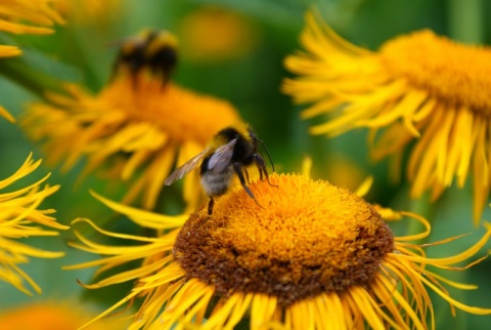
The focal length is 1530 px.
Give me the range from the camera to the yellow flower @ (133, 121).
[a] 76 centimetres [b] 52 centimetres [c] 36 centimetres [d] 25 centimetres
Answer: [c] 36 centimetres
